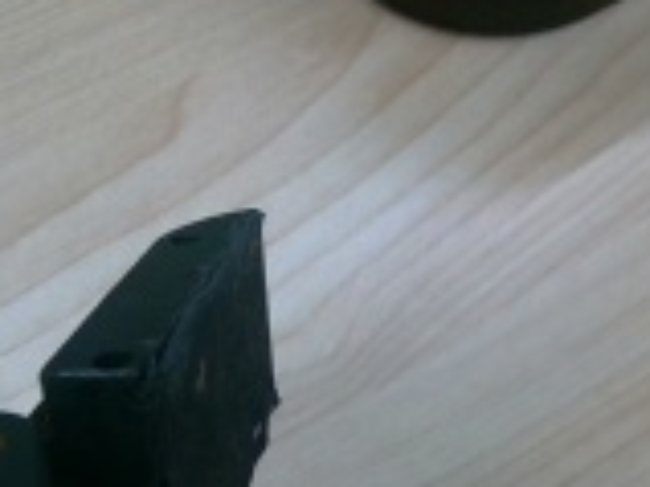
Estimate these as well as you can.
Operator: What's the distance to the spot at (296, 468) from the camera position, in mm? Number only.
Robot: 163
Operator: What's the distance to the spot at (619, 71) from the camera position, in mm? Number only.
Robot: 201
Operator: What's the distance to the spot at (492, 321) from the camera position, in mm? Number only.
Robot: 174
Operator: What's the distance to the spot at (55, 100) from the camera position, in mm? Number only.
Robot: 209
